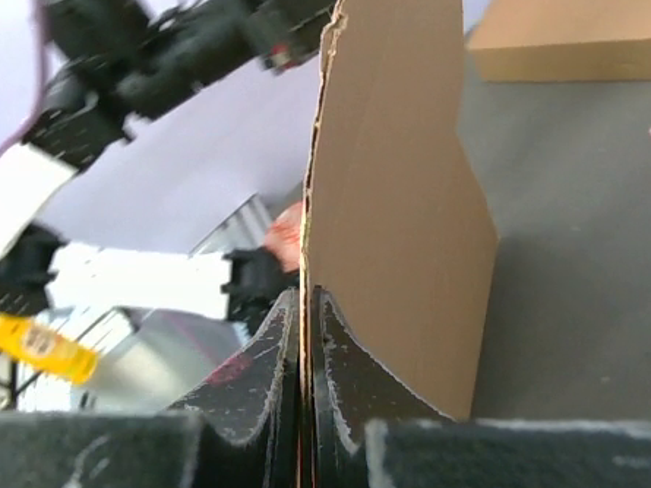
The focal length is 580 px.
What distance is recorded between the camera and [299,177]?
3.276 feet

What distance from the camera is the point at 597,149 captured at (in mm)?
654

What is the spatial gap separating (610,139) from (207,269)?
486mm

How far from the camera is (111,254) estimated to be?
2.114ft

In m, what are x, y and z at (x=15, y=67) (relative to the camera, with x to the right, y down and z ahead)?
(-0.399, -0.227, 0.721)

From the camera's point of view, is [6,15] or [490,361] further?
[6,15]

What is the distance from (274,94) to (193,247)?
1.005 feet

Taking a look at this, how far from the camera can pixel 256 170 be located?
3.155ft

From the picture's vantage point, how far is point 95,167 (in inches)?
33.53

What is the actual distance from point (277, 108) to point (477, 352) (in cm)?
50.8

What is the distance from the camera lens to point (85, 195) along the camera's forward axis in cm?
86.9

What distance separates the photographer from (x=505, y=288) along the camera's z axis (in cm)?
63.1

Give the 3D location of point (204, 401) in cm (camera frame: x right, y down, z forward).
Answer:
(-1.7, 2.2, 8.0)

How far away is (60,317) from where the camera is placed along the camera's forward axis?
1.146 metres

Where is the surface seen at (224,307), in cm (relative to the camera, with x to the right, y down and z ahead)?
(-11.5, 7.2, 65.7)

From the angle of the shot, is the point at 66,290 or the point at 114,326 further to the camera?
the point at 114,326

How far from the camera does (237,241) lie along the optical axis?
3.102 ft

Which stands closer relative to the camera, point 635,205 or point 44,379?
point 635,205

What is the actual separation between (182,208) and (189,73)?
0.534 meters

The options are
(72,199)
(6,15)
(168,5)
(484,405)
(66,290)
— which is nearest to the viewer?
(484,405)

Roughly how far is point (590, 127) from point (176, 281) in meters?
0.516

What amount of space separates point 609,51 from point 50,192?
2.041 ft

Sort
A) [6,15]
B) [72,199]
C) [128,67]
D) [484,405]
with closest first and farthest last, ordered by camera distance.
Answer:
[128,67] < [484,405] < [6,15] < [72,199]
